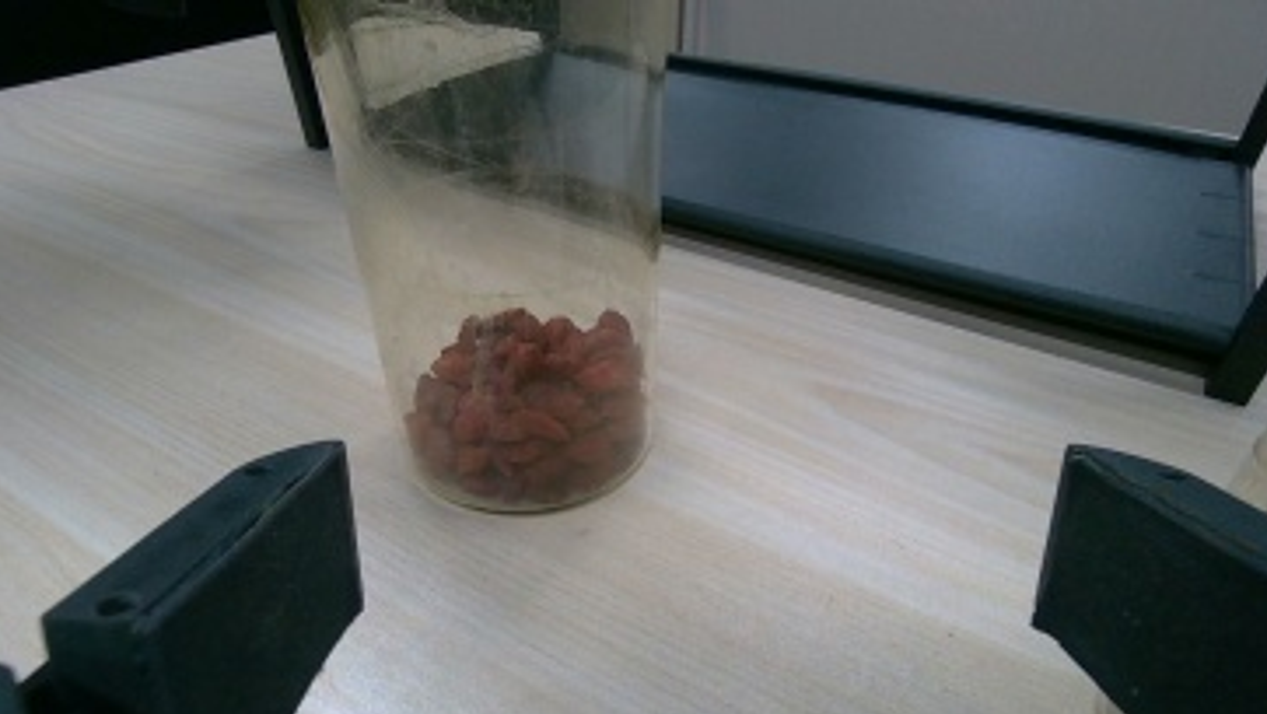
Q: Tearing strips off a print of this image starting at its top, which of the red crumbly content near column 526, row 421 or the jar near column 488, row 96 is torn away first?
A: The jar
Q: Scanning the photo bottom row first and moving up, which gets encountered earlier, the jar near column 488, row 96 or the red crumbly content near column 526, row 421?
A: The red crumbly content
